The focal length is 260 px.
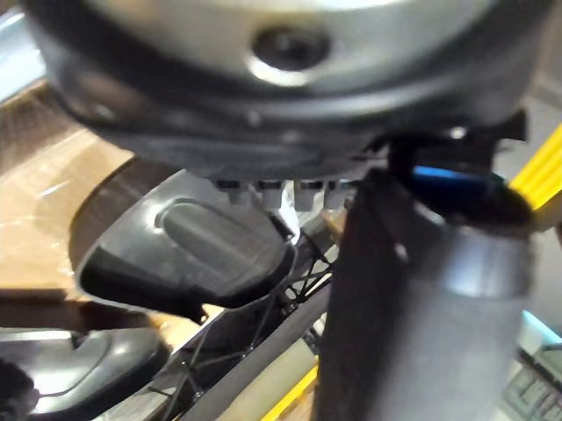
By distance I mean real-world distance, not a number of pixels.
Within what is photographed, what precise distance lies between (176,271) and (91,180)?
6.01 inches

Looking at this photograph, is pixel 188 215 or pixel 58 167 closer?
pixel 58 167

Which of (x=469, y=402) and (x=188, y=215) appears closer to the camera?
(x=469, y=402)

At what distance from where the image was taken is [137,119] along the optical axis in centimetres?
4.9

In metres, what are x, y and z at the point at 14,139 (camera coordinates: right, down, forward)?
(-0.139, -0.044, 0.129)

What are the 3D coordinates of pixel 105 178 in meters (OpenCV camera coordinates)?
(-0.126, -0.032, 0.178)

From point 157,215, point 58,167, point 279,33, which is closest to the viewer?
point 279,33

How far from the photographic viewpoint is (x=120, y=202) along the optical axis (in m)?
0.178

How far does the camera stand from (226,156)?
5.9 cm

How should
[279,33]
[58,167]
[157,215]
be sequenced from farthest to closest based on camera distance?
[157,215]
[58,167]
[279,33]

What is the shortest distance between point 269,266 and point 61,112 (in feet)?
1.019

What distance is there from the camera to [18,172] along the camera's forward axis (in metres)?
0.139

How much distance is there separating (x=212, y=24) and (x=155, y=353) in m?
0.470

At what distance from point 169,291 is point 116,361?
145 mm

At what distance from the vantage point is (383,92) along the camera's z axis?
0.043 meters

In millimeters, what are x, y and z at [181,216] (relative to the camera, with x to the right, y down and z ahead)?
(-107, -9, 254)

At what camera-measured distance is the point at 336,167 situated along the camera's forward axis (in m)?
0.064

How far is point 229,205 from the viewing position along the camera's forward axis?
0.923ft

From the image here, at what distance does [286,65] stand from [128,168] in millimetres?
177

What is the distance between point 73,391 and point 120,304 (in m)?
0.209

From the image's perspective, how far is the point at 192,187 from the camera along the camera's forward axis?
238 mm

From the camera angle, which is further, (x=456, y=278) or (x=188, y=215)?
(x=188, y=215)

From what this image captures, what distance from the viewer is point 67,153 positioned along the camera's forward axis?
0.492ft
